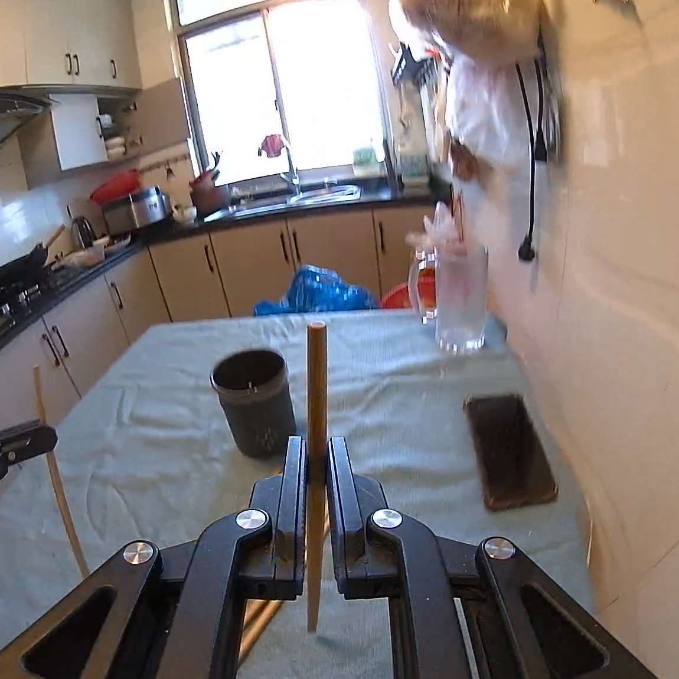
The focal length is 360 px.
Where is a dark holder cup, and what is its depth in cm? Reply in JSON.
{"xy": [249, 399], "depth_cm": 34.8}
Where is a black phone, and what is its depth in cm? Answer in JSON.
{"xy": [511, 457], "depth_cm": 32.5}
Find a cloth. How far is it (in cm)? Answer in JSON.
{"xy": [150, 463], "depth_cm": 40.6}
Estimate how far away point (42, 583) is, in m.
0.247
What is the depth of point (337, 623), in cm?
22.5
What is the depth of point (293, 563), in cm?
6.6
